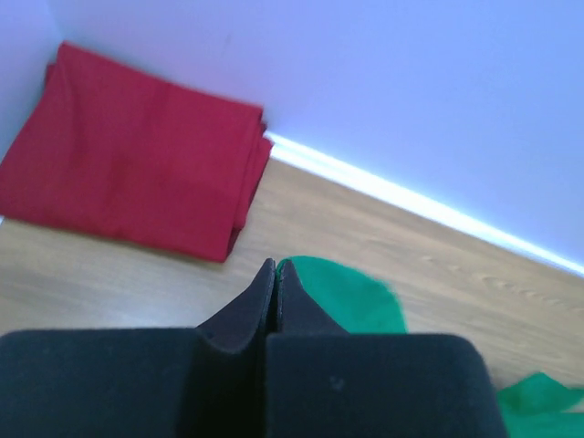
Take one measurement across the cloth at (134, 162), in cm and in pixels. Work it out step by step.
Physical size ≈ 26.8 cm
Endpoints: (25, 125), (250, 201)
Apparent size = sqrt((250 - 25)^2 + (201 - 125)^2) = 237 px
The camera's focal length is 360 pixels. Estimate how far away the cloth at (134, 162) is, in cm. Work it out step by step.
Distance from the camera = focal length * physical size / apparent size = 360 * 26.8 / 237 = 40.7 cm
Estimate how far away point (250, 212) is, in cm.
46.4
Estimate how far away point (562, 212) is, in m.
0.480
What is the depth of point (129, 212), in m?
0.388
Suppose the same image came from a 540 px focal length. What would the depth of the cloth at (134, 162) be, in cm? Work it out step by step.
Distance from the camera = focal length * physical size / apparent size = 540 * 26.8 / 237 = 61.1 cm
